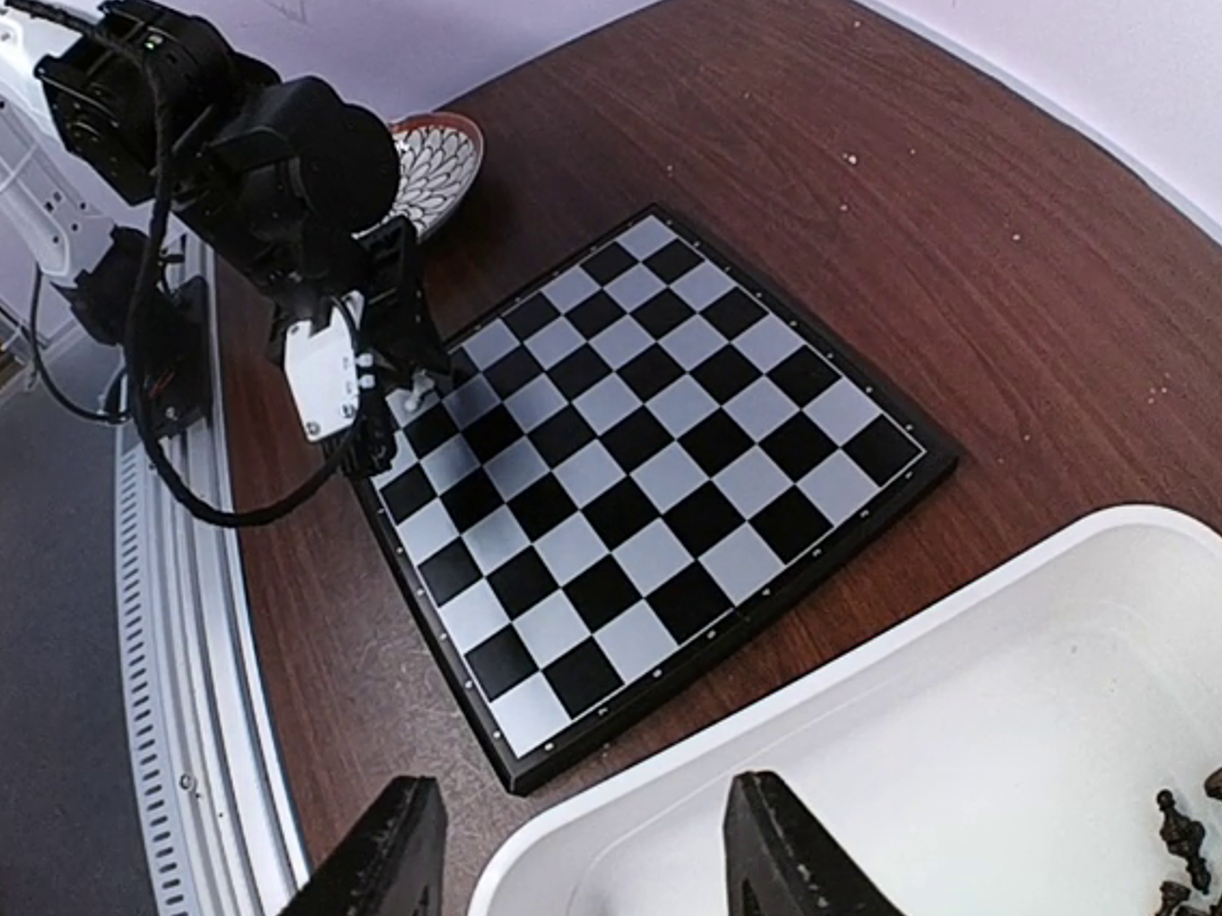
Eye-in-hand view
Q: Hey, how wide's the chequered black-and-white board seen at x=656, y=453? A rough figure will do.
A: 280 mm.
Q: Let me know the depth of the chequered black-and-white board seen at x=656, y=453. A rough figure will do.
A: 396 mm.
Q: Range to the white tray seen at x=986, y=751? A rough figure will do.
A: 274 mm.
